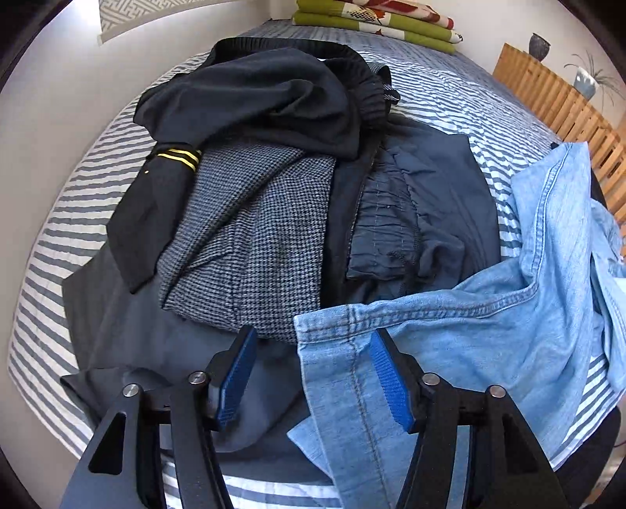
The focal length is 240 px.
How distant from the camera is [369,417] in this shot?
10.1 centimetres

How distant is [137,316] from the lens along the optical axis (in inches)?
5.38

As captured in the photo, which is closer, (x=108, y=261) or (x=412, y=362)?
(x=412, y=362)

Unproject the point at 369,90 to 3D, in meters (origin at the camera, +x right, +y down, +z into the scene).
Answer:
(0.059, -0.182, 0.198)

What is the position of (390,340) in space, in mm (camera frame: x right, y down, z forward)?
(35, 34, 100)

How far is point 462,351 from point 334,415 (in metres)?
0.090

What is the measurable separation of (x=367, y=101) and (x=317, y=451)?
286 mm

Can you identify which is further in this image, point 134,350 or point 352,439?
point 134,350

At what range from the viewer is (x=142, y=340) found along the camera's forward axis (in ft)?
0.429

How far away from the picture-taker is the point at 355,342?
0.114m

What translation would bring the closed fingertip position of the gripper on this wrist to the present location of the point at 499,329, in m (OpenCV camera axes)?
(0.137, 0.013, 0.003)

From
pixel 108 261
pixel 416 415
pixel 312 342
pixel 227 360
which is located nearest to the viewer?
pixel 416 415

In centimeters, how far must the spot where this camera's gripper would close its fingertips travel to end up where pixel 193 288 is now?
7.4

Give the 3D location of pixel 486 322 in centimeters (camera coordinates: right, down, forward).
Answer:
(12.2, 4.1, 13.5)

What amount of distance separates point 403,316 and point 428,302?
1.8cm

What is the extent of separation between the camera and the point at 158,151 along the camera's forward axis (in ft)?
0.544

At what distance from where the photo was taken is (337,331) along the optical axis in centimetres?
11.2

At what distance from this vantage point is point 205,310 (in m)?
0.129

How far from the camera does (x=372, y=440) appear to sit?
9.5 cm

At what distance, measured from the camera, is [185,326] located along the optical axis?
136mm

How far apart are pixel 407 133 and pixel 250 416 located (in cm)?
32.1

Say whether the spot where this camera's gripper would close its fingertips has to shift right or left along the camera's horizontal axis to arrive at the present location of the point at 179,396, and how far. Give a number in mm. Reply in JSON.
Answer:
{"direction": "left", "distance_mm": 41}

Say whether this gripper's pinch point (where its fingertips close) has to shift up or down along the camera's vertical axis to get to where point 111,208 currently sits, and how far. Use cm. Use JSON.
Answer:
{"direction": "up", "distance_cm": 8.3}

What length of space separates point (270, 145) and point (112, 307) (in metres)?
0.180

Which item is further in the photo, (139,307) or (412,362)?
(139,307)

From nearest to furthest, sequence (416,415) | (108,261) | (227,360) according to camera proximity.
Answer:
(416,415) < (227,360) < (108,261)

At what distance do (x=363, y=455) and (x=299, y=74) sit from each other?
283mm
